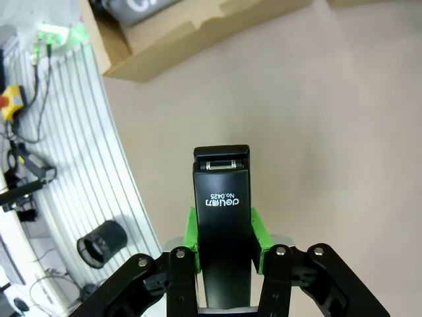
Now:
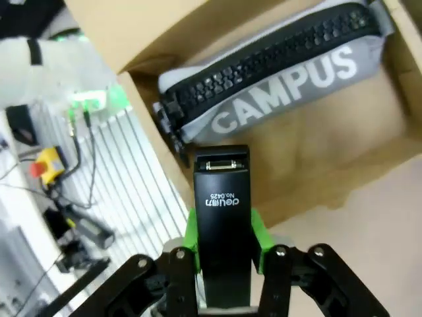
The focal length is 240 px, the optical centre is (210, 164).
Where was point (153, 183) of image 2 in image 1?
[94, 109]
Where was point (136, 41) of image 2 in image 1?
out of view
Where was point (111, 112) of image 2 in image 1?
[69, 47]
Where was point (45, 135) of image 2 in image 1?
[13, 77]
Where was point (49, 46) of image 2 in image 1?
out of view
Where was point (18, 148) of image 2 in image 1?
out of view
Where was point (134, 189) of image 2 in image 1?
[78, 118]
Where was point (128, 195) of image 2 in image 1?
[72, 124]
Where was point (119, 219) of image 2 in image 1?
[62, 152]
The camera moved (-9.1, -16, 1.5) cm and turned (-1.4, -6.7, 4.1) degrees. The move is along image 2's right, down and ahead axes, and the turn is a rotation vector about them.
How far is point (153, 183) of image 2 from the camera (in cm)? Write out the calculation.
Same point in image 1: (94, 109)
Lens distortion: too large to triangulate
Estimated depth ≈ 50.0 cm
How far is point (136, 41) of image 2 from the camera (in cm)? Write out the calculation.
Same point in image 1: out of view, so can't triangulate
Estimated depth ≈ 18.4 cm
